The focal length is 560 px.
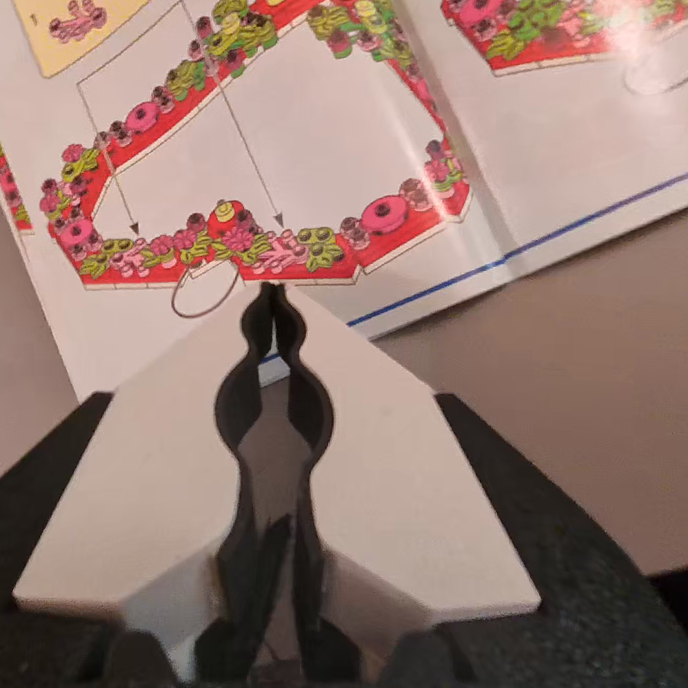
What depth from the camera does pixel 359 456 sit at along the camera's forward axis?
0.277 feet

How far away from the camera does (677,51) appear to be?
139 millimetres

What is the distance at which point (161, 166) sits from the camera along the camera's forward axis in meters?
0.15

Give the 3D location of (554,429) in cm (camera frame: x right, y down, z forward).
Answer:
(5.1, 2.1, 14.7)

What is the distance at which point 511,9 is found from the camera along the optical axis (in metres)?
0.14

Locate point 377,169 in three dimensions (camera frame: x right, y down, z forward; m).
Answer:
(0.007, -0.046, 0.148)

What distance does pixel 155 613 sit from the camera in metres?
0.06

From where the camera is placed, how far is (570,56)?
14.2 centimetres

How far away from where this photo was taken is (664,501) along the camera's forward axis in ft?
0.48

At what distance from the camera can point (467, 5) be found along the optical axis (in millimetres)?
144

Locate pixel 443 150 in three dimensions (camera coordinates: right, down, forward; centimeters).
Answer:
(2.4, -4.9, 14.7)

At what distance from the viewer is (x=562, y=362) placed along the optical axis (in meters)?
0.15
